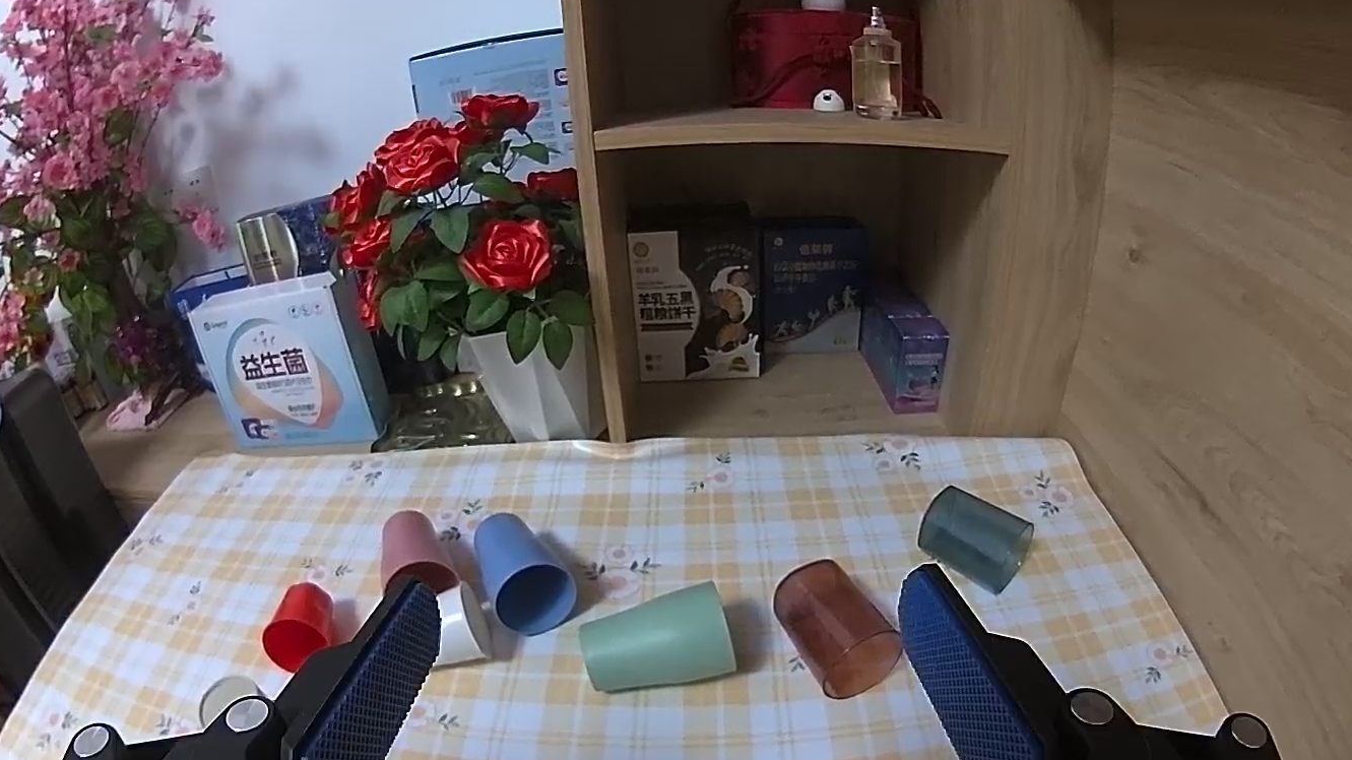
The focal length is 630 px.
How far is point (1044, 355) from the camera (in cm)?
62.5
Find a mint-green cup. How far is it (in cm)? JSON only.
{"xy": [670, 638], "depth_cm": 42.1}
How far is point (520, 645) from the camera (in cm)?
48.8
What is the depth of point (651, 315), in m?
0.84
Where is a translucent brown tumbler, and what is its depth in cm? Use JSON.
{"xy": [839, 633], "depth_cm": 40.5}
